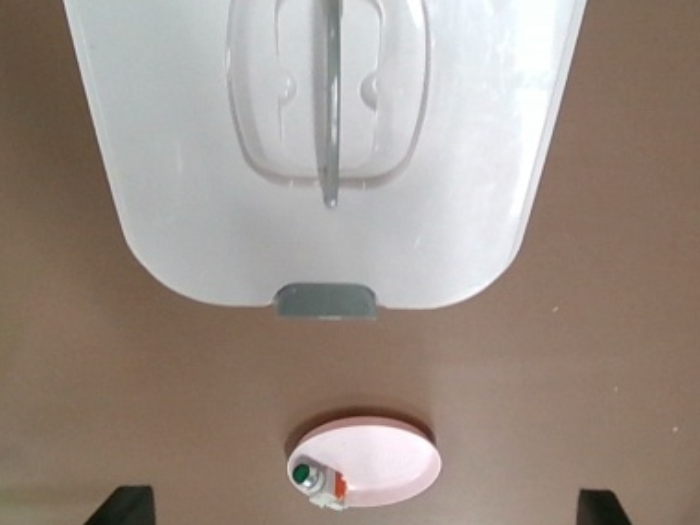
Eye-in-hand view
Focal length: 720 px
Operator: Depth comparison between the pink plate at <387, 463> and the spot at <435, 268>: which is farther? Don't guess: give "n/a" if it isn't shown.
Robot: pink plate at <387, 463>
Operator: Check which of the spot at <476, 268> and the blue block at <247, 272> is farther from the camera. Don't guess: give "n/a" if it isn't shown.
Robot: n/a
Operator: what depth is the spot at <579, 369> at
Answer in cm.
Robot: 76.1
Operator: Does the spot at <271, 192> lie beyond 70cm of the camera?
Robot: no
